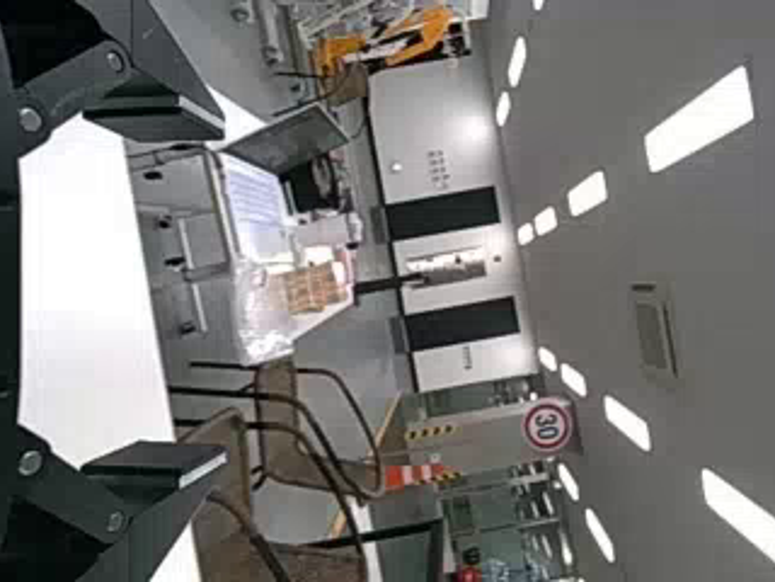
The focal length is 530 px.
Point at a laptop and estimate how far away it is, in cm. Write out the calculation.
Pixel: (289, 137)
Edge pixels: (247, 161), (334, 119)
Span in pixels = √((334 − 247)² + (161 − 119)²) = 97 px
Real span ≈ 22.7 cm
Depth = focal length × real span ÷ span in pixels = 530 × 22.7 ÷ 97 = 124.0 cm
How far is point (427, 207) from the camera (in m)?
9.59
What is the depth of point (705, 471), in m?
3.76
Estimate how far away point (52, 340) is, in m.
0.43
